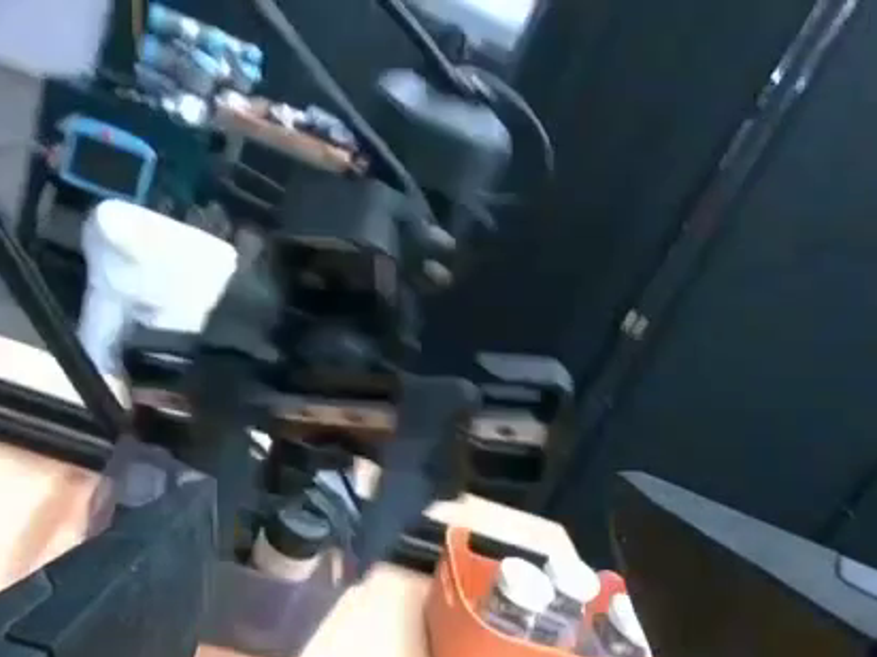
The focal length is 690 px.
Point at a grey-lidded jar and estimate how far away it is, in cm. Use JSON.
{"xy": [518, 598], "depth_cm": 54.0}
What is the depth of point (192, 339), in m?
0.283
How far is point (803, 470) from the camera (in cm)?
128.9
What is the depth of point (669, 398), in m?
1.291
